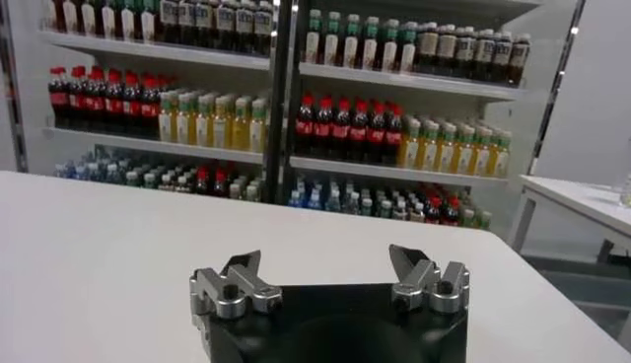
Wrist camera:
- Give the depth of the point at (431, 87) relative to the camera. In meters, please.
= 1.23
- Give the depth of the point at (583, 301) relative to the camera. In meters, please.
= 1.90
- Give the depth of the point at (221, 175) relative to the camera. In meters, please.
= 1.35
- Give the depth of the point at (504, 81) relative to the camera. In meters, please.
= 1.27
